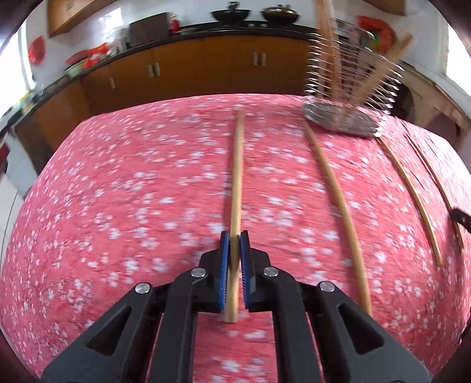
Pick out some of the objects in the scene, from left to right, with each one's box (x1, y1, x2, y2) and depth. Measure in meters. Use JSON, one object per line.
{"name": "brown wooden cabinet", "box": [80, 65, 120, 115], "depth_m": 1.028}
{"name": "brown wooden cabinet", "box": [107, 50, 160, 110], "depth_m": 1.042}
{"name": "brown wooden cabinet", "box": [152, 39, 209, 100], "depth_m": 1.050}
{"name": "brown wooden cabinet", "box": [203, 36, 309, 95], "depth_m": 1.062}

